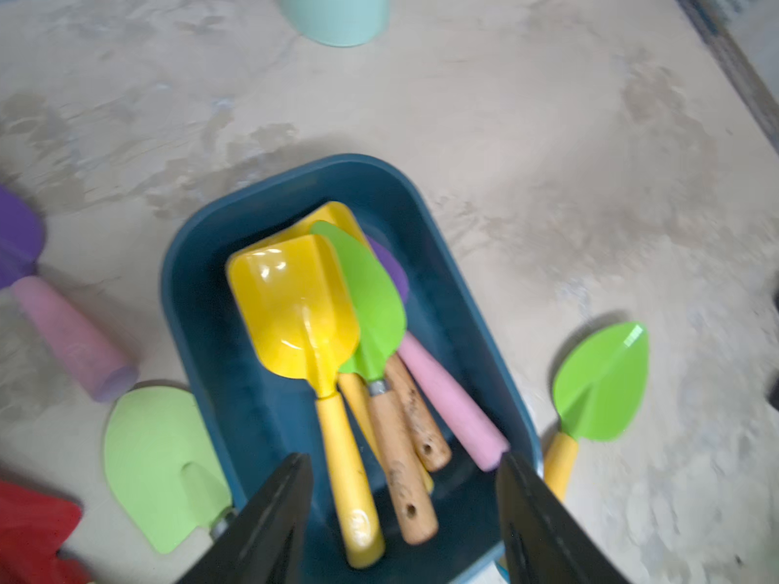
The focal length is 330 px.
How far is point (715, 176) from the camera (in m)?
0.343
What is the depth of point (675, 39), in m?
0.369
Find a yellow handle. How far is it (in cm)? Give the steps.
Location: (358, 518)
Endpoints: (331, 483), (365, 476)
Size in pixels = √((365 − 331)² + (483 − 476)²) = 35 px
True size ≈ 2.2 cm
Distance = focal length × true size / size in pixels = 330 × 2.2 / 35 = 20.7 cm
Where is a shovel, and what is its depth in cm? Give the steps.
Location: (287, 281)
Endpoints: (273, 244), (378, 517)
Size in pixels = √((378 − 273)² + (517 − 244)²) = 292 px
True size ≈ 17.7 cm
Distance = focal length × true size / size in pixels = 330 × 17.7 / 292 = 20.0 cm
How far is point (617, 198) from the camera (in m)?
0.316
